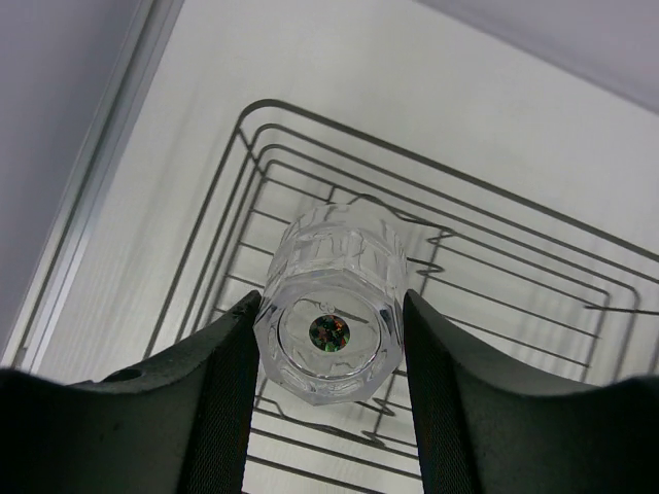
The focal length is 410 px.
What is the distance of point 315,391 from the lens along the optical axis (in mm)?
137

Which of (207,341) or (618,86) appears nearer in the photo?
(207,341)

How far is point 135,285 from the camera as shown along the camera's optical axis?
13.85 inches

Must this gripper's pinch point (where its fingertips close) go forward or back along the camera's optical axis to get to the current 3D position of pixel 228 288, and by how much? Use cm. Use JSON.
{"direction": "forward", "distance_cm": 21.3}

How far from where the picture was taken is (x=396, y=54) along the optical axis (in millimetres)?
395

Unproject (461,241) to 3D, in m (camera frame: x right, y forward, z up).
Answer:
(0.125, 0.398, 0.007)

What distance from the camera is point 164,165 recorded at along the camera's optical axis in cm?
35.8

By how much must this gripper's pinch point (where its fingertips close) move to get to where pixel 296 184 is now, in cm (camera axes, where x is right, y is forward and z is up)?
(-3.5, 22.4, 7.8)

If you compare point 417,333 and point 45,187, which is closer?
point 417,333

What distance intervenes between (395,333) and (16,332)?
36.6 centimetres

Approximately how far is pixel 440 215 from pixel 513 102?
14.5 cm

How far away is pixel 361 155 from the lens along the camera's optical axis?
0.384 meters

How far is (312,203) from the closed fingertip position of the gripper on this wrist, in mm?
235

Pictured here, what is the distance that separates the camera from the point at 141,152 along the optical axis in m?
0.355

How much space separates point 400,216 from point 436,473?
30.8 cm

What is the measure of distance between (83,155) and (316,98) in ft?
0.725

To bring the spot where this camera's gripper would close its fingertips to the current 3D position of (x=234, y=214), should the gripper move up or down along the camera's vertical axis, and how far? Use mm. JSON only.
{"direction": "up", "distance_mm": 49}

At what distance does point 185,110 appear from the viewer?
362mm

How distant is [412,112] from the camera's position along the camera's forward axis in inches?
15.52

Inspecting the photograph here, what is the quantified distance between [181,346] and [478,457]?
6.8 centimetres

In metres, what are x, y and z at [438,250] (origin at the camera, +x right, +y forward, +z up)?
(0.100, 0.394, -0.002)

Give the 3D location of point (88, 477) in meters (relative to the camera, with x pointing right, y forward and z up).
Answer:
(-0.032, 0.052, -0.030)

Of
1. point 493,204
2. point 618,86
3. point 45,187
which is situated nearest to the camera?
point 45,187

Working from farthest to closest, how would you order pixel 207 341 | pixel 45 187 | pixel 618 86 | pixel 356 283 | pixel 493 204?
pixel 618 86, pixel 493 204, pixel 45 187, pixel 356 283, pixel 207 341

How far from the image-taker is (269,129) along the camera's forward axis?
0.371 m

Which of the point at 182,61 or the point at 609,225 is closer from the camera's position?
the point at 182,61

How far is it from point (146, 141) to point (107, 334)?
173 mm
